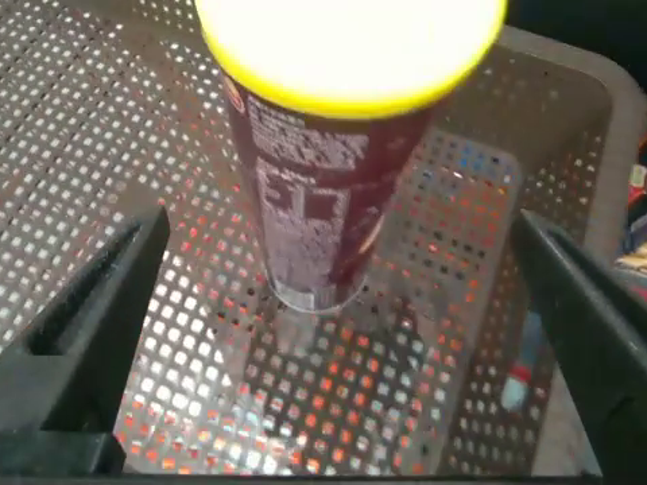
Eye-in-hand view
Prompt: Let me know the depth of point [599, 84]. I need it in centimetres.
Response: 29.1 cm

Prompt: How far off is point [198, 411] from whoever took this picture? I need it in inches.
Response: 10.7 in

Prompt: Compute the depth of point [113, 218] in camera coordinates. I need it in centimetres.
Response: 31.4 cm

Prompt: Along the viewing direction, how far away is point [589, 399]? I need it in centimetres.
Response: 9.1 cm

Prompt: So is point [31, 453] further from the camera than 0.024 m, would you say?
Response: Yes

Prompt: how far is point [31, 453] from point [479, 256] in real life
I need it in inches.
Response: 11.6 in

